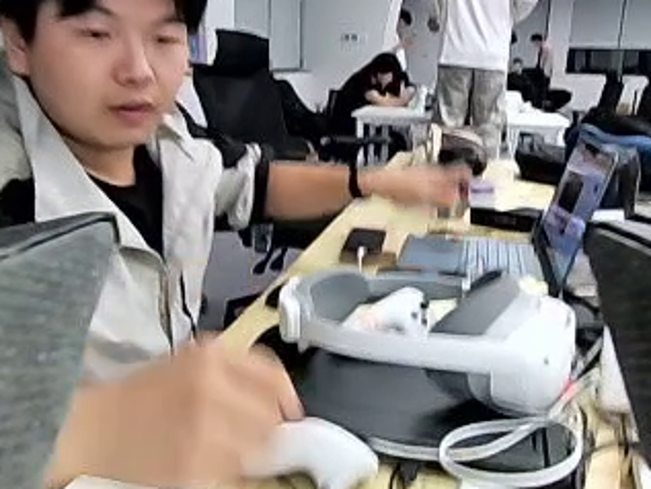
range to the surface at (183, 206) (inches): 28.6
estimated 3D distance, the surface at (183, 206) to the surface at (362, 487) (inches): 14.7
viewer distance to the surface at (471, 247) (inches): 47.8
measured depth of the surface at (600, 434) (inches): 23.3
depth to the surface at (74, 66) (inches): 21.0
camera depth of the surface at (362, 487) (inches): 20.7
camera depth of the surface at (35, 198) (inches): 21.9
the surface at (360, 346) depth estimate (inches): 23.7
